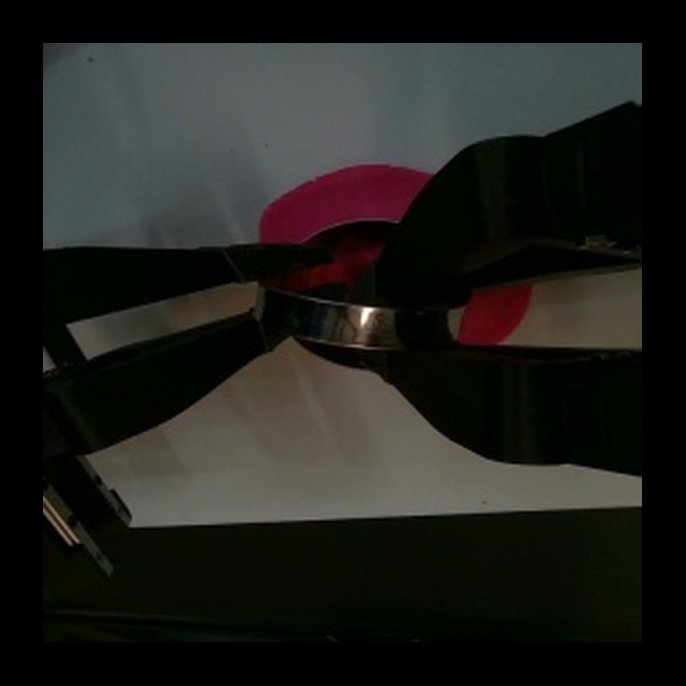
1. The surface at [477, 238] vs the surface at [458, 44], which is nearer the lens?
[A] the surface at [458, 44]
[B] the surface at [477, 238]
B
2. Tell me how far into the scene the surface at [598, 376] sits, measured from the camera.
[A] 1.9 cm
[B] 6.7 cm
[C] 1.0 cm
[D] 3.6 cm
B
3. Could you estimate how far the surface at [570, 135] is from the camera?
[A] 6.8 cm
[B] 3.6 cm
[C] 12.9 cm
A
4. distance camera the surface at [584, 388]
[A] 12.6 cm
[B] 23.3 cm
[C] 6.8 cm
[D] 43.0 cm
C
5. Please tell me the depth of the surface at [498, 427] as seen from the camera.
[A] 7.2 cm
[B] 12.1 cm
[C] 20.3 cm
A
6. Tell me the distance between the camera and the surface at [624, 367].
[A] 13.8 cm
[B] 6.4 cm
B
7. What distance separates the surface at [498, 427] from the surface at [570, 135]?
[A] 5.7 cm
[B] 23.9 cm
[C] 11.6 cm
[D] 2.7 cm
A
